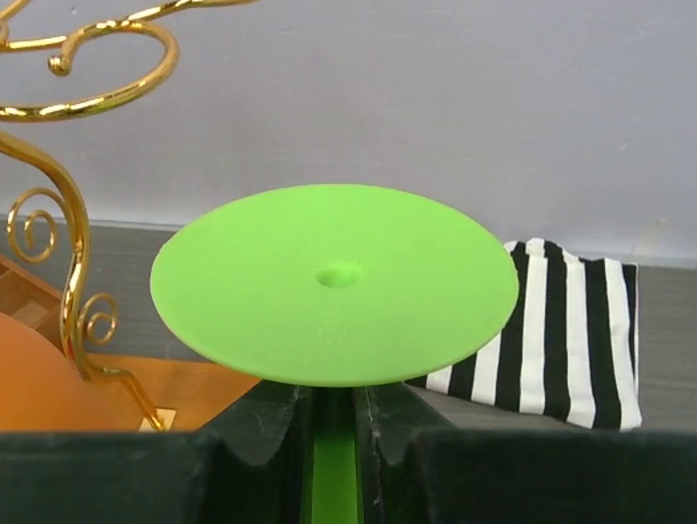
Of the point at (388, 362) and the point at (37, 131), the camera is farther from the point at (37, 131).
Judging by eye, the point at (319, 211) is thirteen centimetres from the camera.
distance from the point at (388, 362) to the point at (460, 271) is roughly three centimetres
The distance between the camera and the point at (460, 271) comes out to eleven centimetres.
The camera sees the point at (575, 284) at a depth of fifty-one centimetres.
A straight line from the point at (37, 131) to the point at (449, 318) would be sixty-two centimetres long.
From where the picture was taken, the point at (328, 26) is about forty-six centimetres away.
